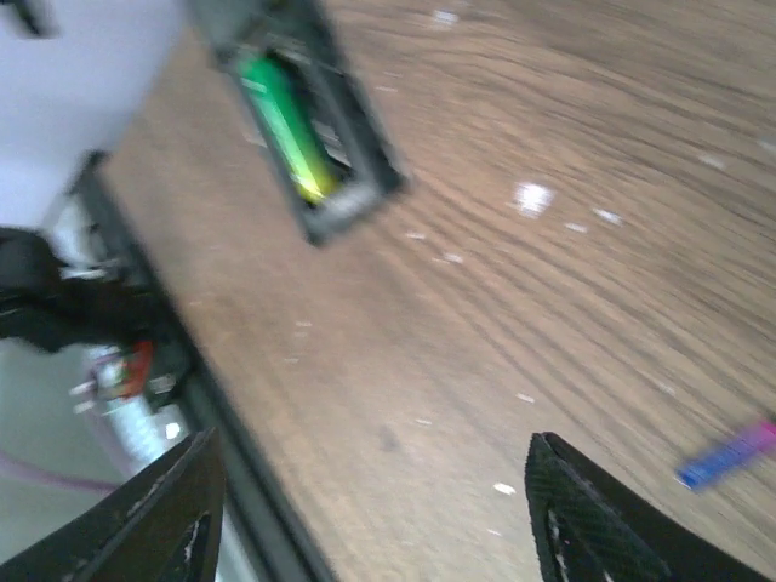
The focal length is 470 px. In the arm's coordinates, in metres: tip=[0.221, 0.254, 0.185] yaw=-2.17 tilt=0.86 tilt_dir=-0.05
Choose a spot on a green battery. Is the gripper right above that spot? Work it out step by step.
Green battery: at (264, 79)
Spot straight below the gripper: (571, 437)
Offset right in the image: about -0.028 m
Offset up in the image: about 0.091 m
Image right, in the arm's axes = (cos(yaw), sin(yaw)) = (cos(-2.17), sin(-2.17)) = (-0.564, -0.826)
Image up, in the arm's axes = (-sin(yaw), cos(yaw)) = (0.826, -0.564)
Move = offset right * image right + offset up * image up = -0.028 * (-0.564, -0.826) + 0.091 * (0.826, -0.564) = (0.091, -0.028) m
Target = tip + move = (0.221, 0.254) + (0.091, -0.028) = (0.312, 0.226) m
Distance to move = sqrt(0.091^2 + (-0.028)^2) = 0.095 m
Lined up (within 0.02 m)? 0.095 >= 0.02, so no
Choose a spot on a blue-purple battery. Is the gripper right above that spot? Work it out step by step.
Blue-purple battery: at (755, 439)
Spot straight below the gripper: (571, 437)
Offset right in the image: about 0.074 m
Offset up in the image: about 0.001 m
Image right, in the arm's axes = (cos(yaw), sin(yaw)) = (cos(-2.17), sin(-2.17)) = (-0.564, -0.826)
Image up, in the arm's axes = (-sin(yaw), cos(yaw)) = (0.826, -0.564)
Move = offset right * image right + offset up * image up = 0.074 * (-0.564, -0.826) + 0.001 * (0.826, -0.564) = (-0.041, -0.062) m
Target = tip + move = (0.221, 0.254) + (-0.041, -0.062) = (0.180, 0.192) m
Distance to move = sqrt((-0.041)^2 + (-0.062)^2) = 0.074 m
Lined up (within 0.02 m)? 0.074 >= 0.02, so no
